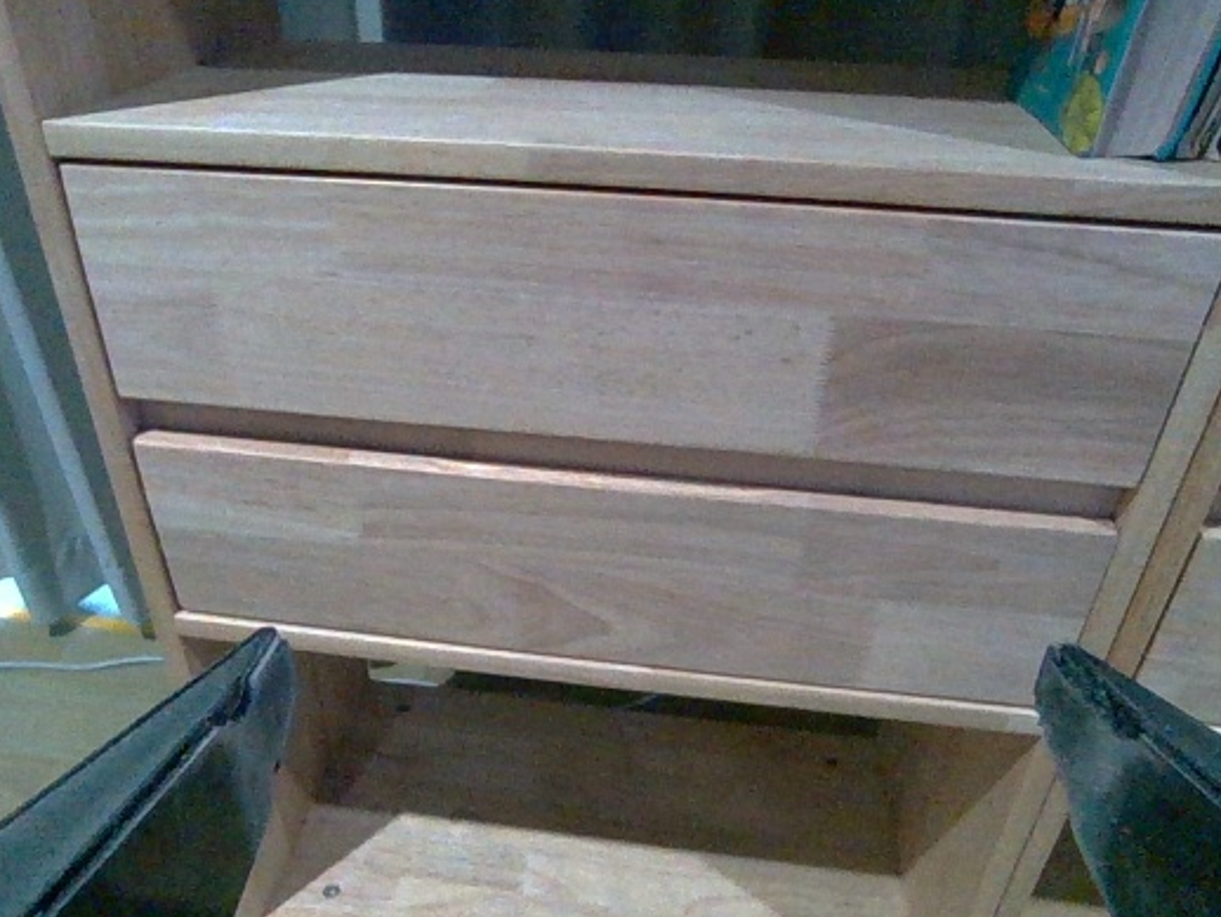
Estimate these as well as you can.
Input: What is the true length of the drawer fronts at 639,331, not its size in pixels in meters? Reply in plain English.
Output: The longest measurement of the drawer fronts at 639,331 is around 0.537 metres.
Input: Could you estimate how far the drawer fronts at 639,331 is from the camera in meters? Reply in plain English.
Output: The drawer fronts at 639,331 lies at roughly 0.455 metres from the camera.
